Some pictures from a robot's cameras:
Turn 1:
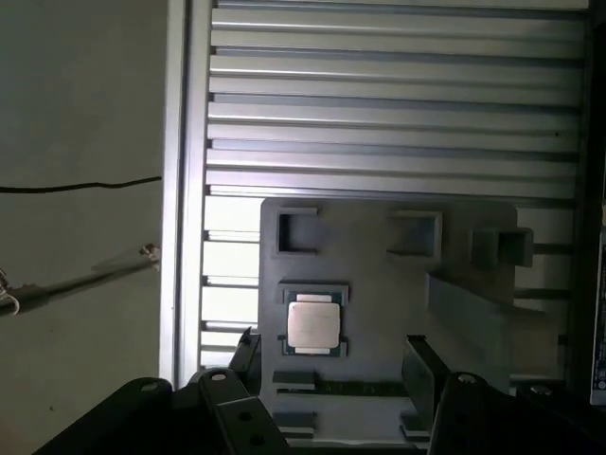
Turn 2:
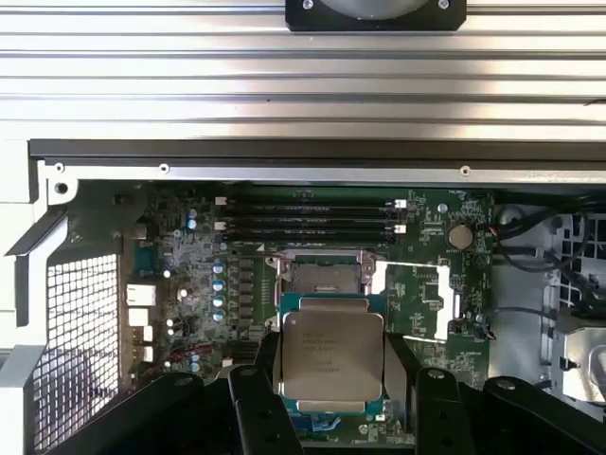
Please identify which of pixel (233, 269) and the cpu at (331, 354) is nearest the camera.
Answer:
The cpu at (331, 354).
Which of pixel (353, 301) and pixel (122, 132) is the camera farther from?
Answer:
Pixel (122, 132).
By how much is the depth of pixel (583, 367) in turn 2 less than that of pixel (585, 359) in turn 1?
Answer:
7.1 cm.
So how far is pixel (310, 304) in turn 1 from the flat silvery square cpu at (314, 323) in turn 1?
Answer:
1.6 cm.
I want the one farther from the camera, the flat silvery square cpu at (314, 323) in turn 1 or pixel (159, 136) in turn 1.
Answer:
Pixel (159, 136) in turn 1.
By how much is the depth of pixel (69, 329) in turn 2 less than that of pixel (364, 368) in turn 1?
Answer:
8.7 cm.
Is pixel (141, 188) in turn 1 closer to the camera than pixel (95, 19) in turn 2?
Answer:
No.
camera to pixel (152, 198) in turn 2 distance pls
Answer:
32.4 cm.
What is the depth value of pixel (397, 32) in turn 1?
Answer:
31.7 cm.
